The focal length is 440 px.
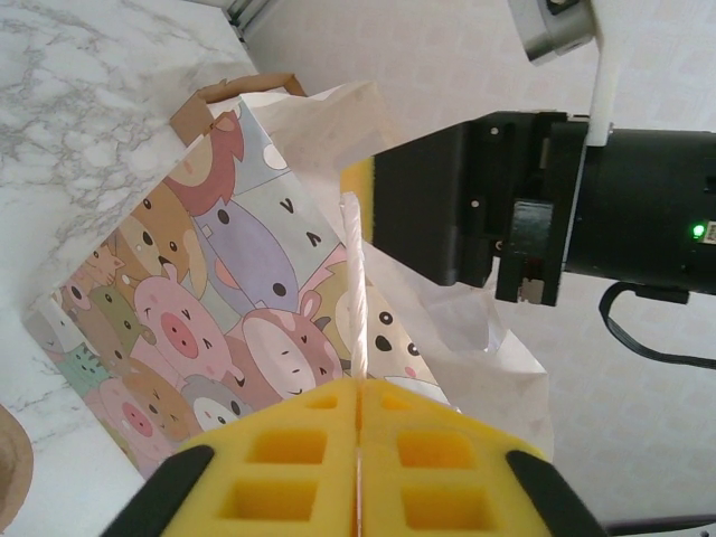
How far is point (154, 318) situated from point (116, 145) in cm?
27.6

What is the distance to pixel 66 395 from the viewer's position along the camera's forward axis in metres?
0.306

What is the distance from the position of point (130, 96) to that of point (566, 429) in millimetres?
751

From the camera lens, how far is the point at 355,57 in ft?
2.117

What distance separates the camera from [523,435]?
0.248 metres

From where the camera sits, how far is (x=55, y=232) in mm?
343

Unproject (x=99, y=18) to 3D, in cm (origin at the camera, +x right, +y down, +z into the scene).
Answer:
(-27.3, -26.3, 45.9)

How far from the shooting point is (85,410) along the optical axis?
1.019 ft

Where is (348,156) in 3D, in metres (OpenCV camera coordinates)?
(-0.004, -0.061, 0.242)

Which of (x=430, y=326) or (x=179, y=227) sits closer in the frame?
(x=179, y=227)

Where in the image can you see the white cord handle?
(352, 267)

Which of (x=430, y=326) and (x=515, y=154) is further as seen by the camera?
(x=430, y=326)

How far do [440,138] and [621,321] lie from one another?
0.569 meters

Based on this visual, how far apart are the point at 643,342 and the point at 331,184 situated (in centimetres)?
55.2

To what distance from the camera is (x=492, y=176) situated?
153mm

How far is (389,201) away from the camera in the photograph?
16.8 centimetres

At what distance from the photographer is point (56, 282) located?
1.080 feet

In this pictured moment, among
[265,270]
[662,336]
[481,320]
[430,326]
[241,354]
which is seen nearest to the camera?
[265,270]
